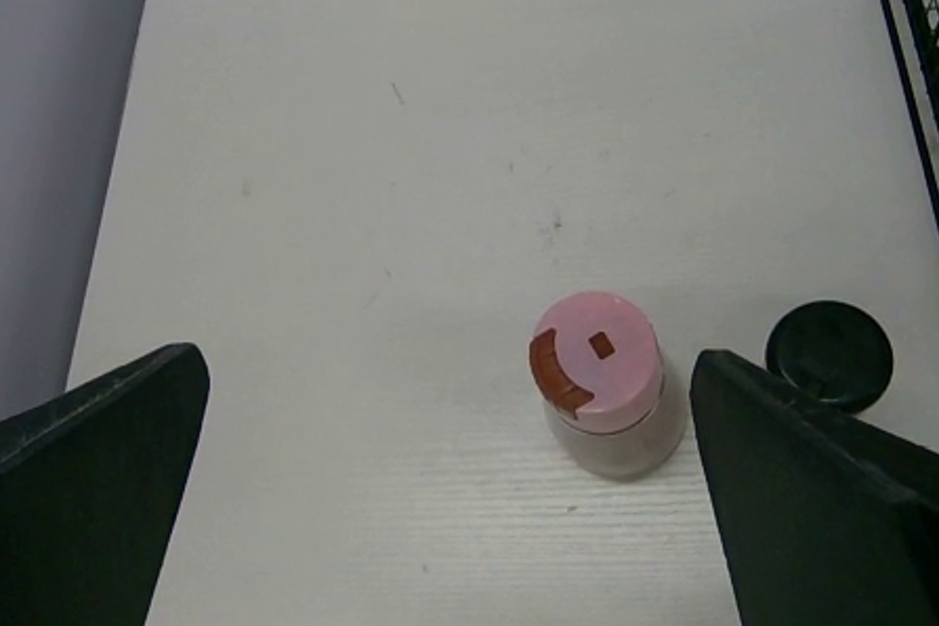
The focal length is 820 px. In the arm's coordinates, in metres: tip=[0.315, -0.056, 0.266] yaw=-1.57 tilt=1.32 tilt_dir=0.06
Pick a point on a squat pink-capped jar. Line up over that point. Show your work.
Squat pink-capped jar: pixel (597, 379)
Going straight down, the gripper lands at: (591, 531)
Error right in the image ≈ 0.015 m
Error up in the image ≈ 0.039 m
Image right, in the arm's axes = (cos(yaw), sin(yaw)) = (cos(-1.57), sin(-1.57)) = (0.001, -1.000)
Image up, in the arm's axes = (-sin(yaw), cos(yaw)) = (1.000, 0.001)
Move = error right × image right + error up × image up = 0.015 × (0.001, -1.000) + 0.039 × (1.000, 0.001) = (0.039, -0.015) m
Target = tip + move = (0.315, -0.056) + (0.039, -0.015) = (0.354, -0.071) m
Distance to move = √(0.039² + (-0.015)²) = 0.042 m
Lined up to begin with (within 0.02 m)? 0.042 ≥ 0.02, so no
